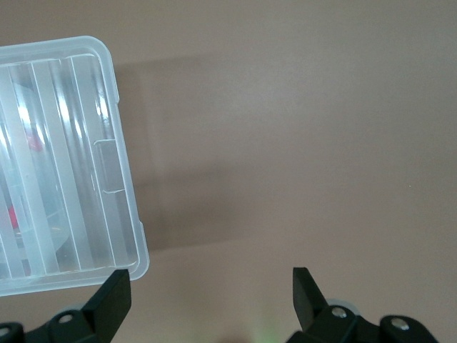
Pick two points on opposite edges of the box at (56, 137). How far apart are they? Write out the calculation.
True span ≈ 39.0 cm
Edge pixels: (45, 41), (75, 286)
Apparent span = √((75 - 45)² + (286 - 41)²) = 247 px
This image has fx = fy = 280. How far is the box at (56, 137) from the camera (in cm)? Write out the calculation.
Depth = focal length × true span / apparent span = 280 × 39.0 / 247 = 44.2 cm
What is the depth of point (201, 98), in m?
0.595
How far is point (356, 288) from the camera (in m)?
0.673
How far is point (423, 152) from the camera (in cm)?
62.1
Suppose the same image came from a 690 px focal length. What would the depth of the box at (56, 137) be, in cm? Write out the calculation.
Depth = focal length × true span / apparent span = 690 × 39.0 / 247 = 108.9 cm
